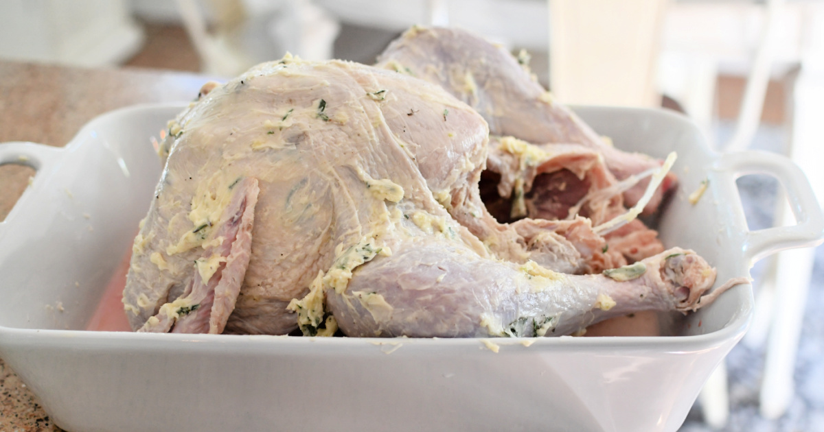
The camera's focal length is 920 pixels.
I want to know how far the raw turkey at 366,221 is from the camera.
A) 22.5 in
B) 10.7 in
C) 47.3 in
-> A
